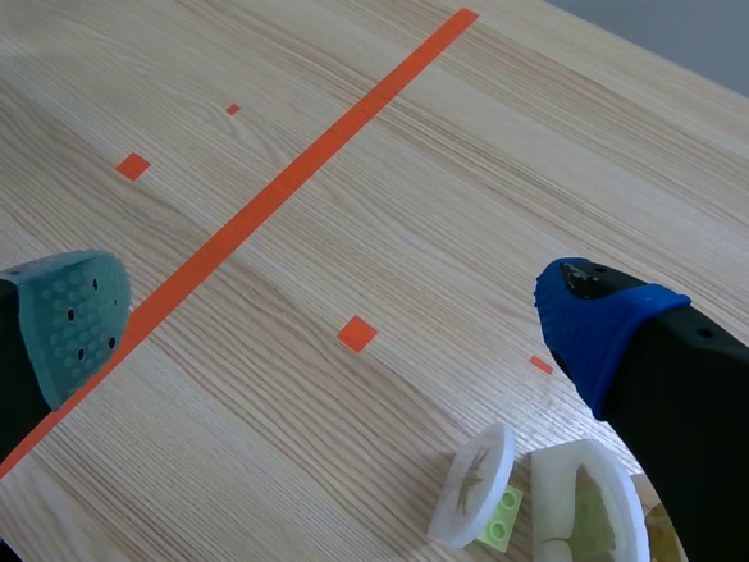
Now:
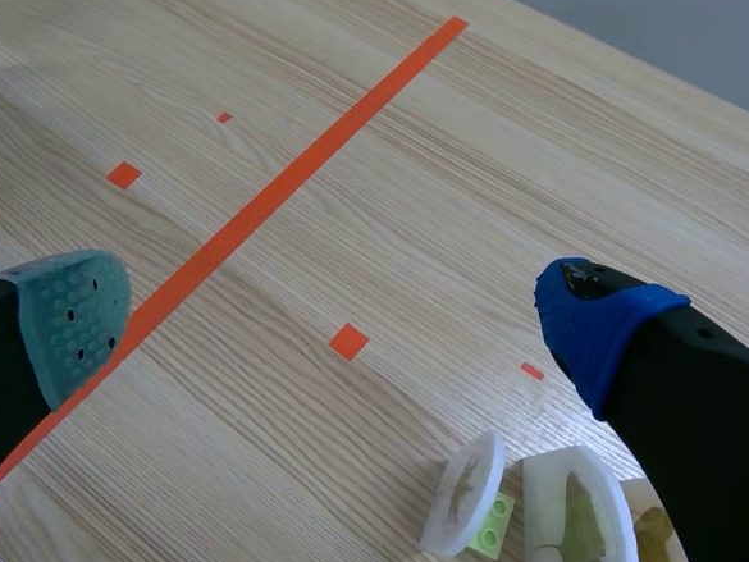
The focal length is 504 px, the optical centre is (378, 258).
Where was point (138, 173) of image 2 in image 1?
[147, 164]
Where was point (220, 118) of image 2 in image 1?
[229, 109]
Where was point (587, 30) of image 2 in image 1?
[596, 23]
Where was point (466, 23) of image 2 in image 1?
[476, 15]
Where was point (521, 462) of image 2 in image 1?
[530, 455]
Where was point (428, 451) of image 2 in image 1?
[436, 443]
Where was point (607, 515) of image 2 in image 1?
[617, 508]
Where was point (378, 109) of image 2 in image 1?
[387, 101]
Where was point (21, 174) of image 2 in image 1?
[30, 165]
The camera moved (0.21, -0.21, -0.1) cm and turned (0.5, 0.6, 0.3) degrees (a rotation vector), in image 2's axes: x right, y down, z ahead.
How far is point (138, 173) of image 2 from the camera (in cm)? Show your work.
Match in image 1: (147, 164)
Lens distortion: small
With the camera's turn undone = (147, 164) rotated by (-0.5, -0.6, -0.3) degrees = (140, 169)
Shift in y = 169 - 173 = -4 px, too small to triangulate
Estimated depth ≈ 38.1 cm
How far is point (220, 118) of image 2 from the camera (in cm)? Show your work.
Match in image 1: (229, 109)
Lens distortion: small
With the camera's turn undone = (229, 109) rotated by (-0.5, -0.6, -0.3) degrees = (223, 114)
Shift in y = 114 - 118 = -4 px, too small to triangulate
Estimated depth ≈ 41.2 cm
